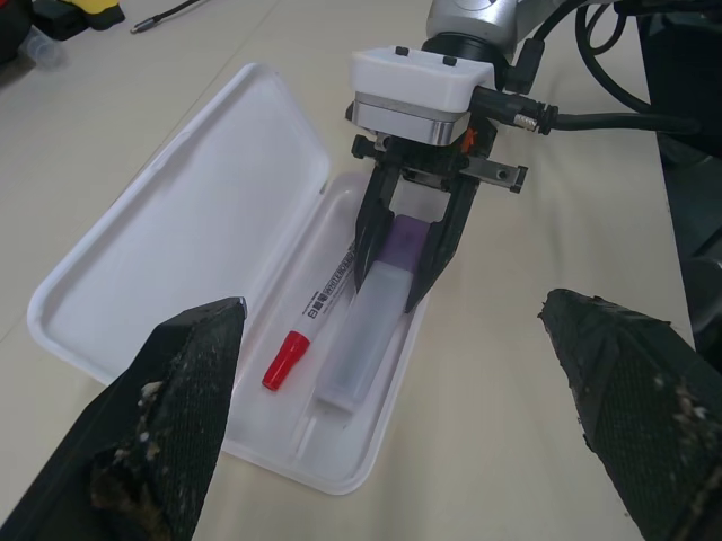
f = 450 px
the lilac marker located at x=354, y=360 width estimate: 2.7 cm
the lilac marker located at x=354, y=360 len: 10.8 cm
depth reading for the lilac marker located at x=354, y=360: 22.6 cm
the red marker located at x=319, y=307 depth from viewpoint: 25.3 cm
